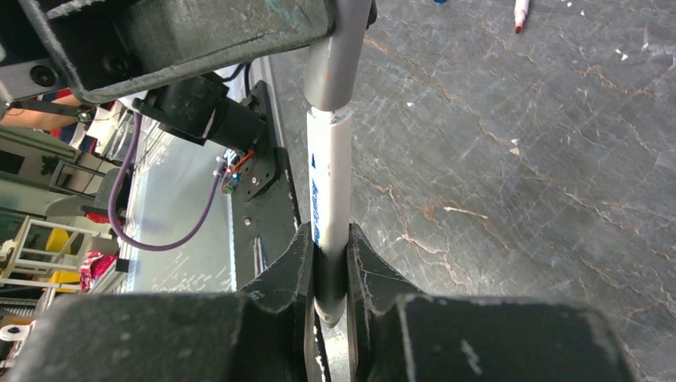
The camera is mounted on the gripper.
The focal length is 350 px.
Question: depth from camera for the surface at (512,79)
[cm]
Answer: Depth: 25.0 cm.

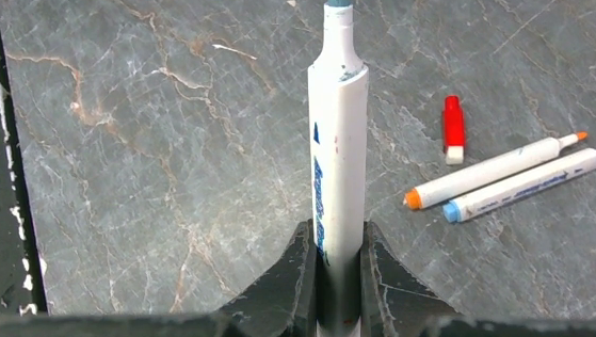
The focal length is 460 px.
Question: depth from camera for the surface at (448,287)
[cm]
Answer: Depth: 24.6 cm.

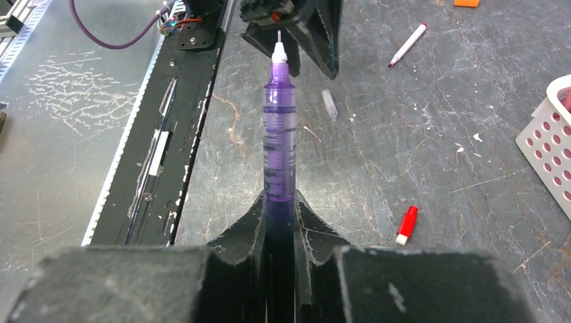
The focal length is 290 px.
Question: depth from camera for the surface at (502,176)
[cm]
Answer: Depth: 30.6 cm.

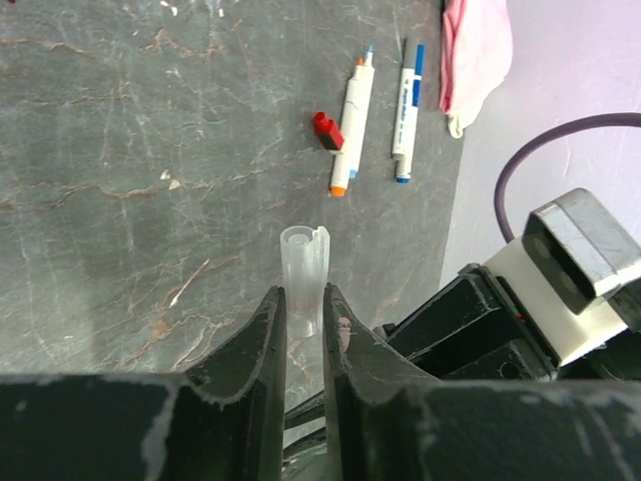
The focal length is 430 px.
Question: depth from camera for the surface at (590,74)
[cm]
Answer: Depth: 70.5 cm.

